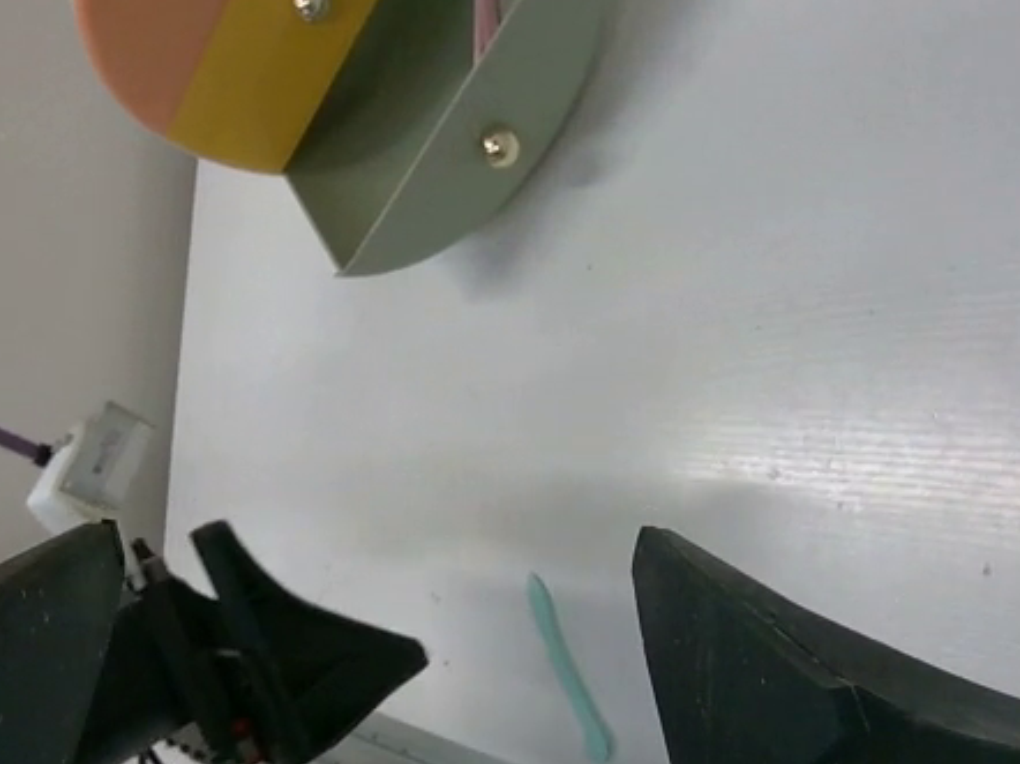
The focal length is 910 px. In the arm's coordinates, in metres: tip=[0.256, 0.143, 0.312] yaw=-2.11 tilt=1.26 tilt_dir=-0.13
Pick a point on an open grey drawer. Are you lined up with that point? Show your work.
Open grey drawer: at (446, 148)
Spot straight below the gripper: (1017, 580)
Error right in the image ≈ -0.212 m
Error up in the image ≈ 0.229 m
Image right, in the arm's axes = (cos(yaw), sin(yaw)) = (cos(-2.11), sin(-2.11)) = (-0.513, -0.858)
Image up, in the arm's axes = (-sin(yaw), cos(yaw)) = (0.858, -0.513)
Move = error right × image right + error up × image up = -0.212 × (-0.513, -0.858) + 0.229 × (0.858, -0.513) = (0.305, 0.064) m
Target = tip + move = (0.256, 0.143) + (0.305, 0.064) = (0.561, 0.207) m
Distance to move = √(0.305² + 0.064²) = 0.312 m
Lined up (within 0.02 m)? 0.312 ≥ 0.02, so no
